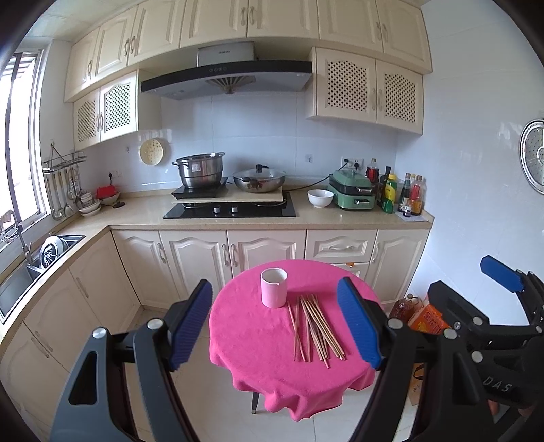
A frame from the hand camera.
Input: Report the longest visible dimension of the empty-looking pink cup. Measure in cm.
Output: 13.0 cm.
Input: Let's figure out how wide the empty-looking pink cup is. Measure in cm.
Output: 7.6 cm.
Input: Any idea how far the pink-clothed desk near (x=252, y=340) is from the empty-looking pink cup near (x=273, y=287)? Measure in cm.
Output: 16.5 cm.
